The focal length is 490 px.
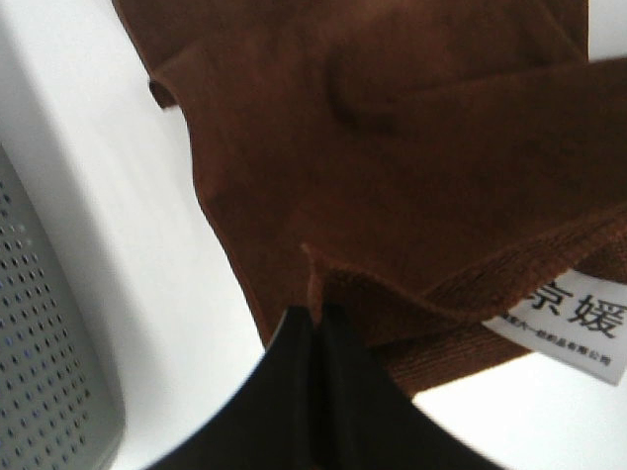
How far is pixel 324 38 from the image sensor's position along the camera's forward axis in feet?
1.086

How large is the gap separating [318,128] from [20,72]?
8.40 inches

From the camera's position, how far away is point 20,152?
34.1 centimetres

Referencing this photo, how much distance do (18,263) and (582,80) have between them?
0.373 metres

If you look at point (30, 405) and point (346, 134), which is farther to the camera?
point (346, 134)

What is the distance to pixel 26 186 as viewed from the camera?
0.341 metres

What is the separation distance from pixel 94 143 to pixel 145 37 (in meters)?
0.082

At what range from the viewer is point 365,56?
33.1cm

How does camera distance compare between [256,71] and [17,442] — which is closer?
[17,442]

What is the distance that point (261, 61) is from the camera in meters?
0.331

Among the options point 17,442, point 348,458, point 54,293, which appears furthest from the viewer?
point 54,293

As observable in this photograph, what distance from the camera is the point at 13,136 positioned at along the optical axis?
34.1cm

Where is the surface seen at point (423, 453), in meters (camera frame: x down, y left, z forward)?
(0.028, -0.014, 0.064)

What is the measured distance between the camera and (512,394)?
1.149 ft

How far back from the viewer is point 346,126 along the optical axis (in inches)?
13.27

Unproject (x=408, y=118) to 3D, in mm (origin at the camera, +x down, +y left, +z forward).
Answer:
(-80, -65, 330)

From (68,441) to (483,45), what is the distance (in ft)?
1.186

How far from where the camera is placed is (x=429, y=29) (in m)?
0.331

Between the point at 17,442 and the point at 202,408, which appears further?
the point at 202,408

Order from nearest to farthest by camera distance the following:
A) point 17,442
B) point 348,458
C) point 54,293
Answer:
1. point 348,458
2. point 17,442
3. point 54,293

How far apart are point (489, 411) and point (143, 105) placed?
32.4 cm

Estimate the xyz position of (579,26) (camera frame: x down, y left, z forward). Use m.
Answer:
(-0.143, -0.181, 0.331)

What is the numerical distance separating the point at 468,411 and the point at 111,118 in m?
0.324
